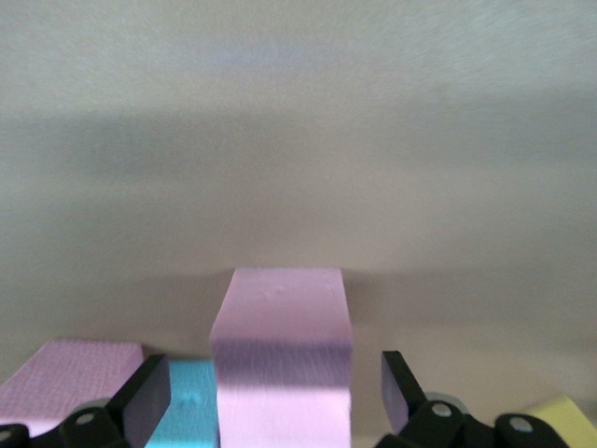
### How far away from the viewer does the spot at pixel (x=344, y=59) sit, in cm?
16.5 centimeters, roughly.

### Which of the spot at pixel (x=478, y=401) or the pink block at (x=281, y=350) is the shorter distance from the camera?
That's the pink block at (x=281, y=350).

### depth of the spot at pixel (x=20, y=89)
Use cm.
17.5 centimeters.

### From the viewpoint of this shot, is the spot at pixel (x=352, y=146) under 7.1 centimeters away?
no

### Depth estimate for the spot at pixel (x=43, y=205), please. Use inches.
I'd say 7.7 inches.

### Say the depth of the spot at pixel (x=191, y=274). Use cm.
It's 20.8 centimeters away.

